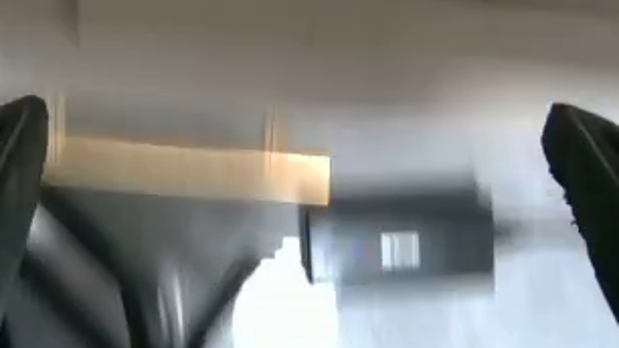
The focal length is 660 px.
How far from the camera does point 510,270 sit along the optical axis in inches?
31.15

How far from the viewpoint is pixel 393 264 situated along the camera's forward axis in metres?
0.727

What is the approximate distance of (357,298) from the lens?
78.2 cm

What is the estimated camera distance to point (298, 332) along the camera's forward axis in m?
0.779

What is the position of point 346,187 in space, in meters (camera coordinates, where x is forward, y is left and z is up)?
(0.731, -0.039, -0.014)

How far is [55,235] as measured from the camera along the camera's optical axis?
486 millimetres

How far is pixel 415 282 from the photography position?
73.3 centimetres

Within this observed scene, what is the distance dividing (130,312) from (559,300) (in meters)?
0.526

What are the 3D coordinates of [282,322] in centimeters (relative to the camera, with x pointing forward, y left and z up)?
(77.4, 3.3, -17.1)

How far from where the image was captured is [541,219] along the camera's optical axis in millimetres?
781

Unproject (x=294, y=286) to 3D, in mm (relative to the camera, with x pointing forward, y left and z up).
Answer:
(766, 19, -128)

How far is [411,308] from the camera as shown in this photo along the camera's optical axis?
2.597ft

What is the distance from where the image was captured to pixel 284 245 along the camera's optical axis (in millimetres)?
752
